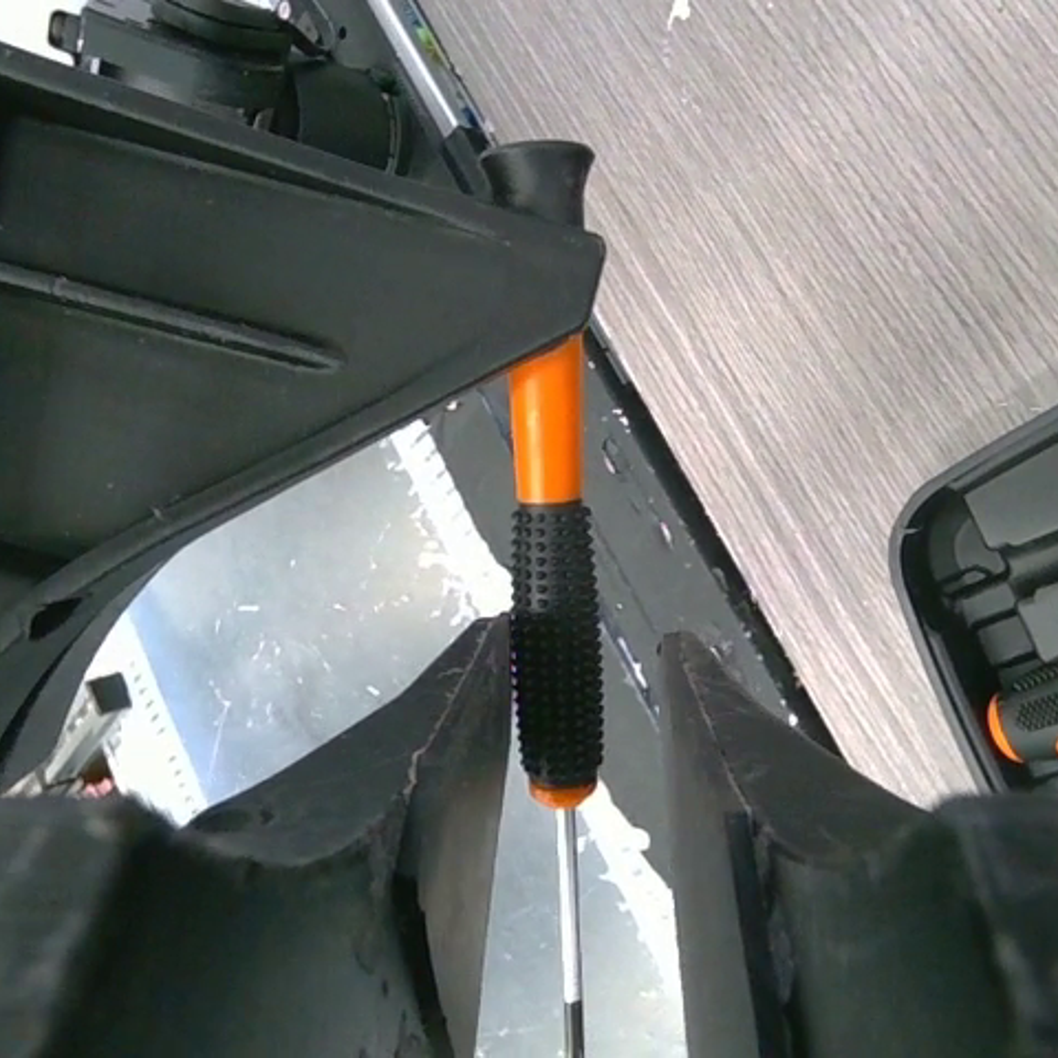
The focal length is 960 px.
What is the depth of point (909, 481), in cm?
33.0
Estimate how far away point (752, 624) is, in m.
0.380
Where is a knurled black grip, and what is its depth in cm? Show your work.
Location: (556, 640)
Edges: (550, 506), (560, 788)
Span in pixels = √((560 - 550)² + (788 - 506)²) = 282 px
Physical span ≈ 4.2 cm
Distance from the camera = focal length · physical span / span in pixels = 960 · 4.2 / 282 = 14.3 cm
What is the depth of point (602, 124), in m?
0.384
